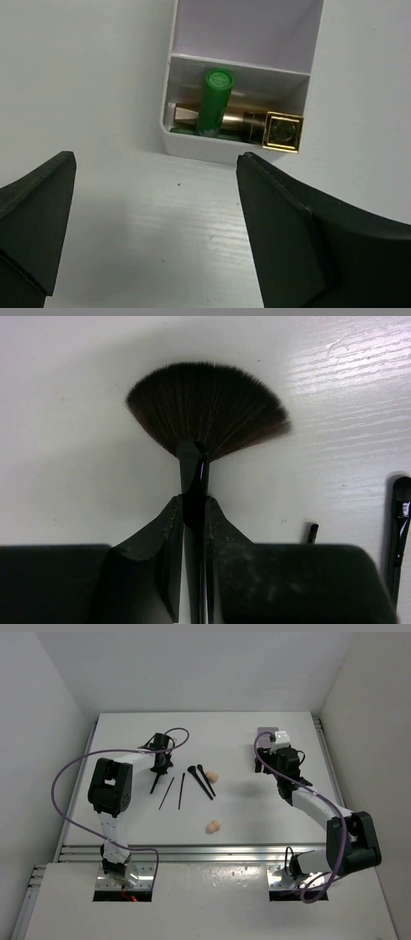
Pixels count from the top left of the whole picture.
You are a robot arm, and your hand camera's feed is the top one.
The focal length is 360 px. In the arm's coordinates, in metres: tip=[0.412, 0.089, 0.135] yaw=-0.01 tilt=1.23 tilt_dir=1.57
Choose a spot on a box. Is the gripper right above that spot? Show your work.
Box: pixel (256, 5)
Spot straight below the gripper: (164, 202)
Error right in the picture: about 0.069 m
Error up in the picture: about 0.123 m
Picture right, in the arm's axes = (cos(yaw), sin(yaw)) = (cos(-0.01), sin(-0.01)) = (1.000, -0.010)
Picture up, in the arm's axes = (-sin(yaw), cos(yaw)) = (0.010, 1.000)
Move = error right * picture right + error up * picture up = 0.069 * (1.000, -0.010) + 0.123 * (0.010, 1.000) = (0.070, 0.122) m
Target = tip + move = (0.412, 0.089) + (0.070, 0.122) = (0.482, 0.211) m
Distance to move = sqrt(0.070^2 + 0.122^2) = 0.141 m
Lined up (within 0.02 m)? 0.141 >= 0.02, so no
